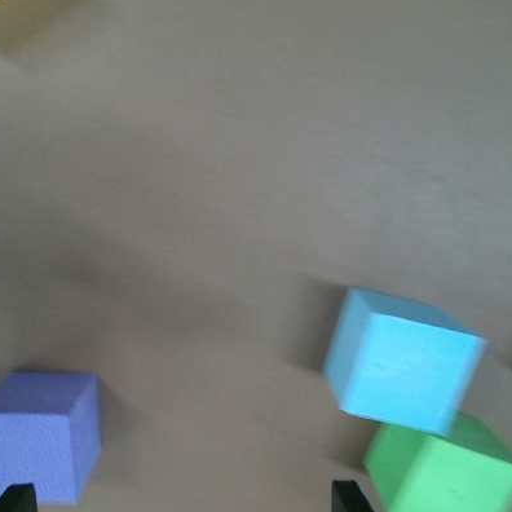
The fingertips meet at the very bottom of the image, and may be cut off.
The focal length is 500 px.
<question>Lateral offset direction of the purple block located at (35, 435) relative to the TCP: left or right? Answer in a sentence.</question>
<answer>Relative to my fingers, the purple block located at (35, 435) is on my left.</answer>
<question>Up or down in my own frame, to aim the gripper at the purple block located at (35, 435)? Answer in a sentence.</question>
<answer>In the tool frame, pointing straight at the purple block located at (35, 435) requires the gripper to move down.</answer>
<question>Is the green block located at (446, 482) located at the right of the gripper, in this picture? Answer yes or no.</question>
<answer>Yes.</answer>
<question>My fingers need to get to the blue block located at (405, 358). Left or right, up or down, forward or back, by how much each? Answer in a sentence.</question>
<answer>The hand-frame displacement from the fingertips to the blue block located at (405, 358) is 4.5 inches to the right, 0.8 inches up and 4.3 inches forward.</answer>
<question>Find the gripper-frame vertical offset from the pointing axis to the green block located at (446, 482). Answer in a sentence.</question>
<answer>For the arm to point straight at the green block located at (446, 482), its up/down shift in the end effector's frame is 2.3 inches down.</answer>
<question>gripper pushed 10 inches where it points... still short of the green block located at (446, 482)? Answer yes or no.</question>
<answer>No.</answer>
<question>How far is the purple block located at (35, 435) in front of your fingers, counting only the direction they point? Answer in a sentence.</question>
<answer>The purple block located at (35, 435) lies ahead of the gripper tips, along the gripper axis, by 5.0 inches.</answer>
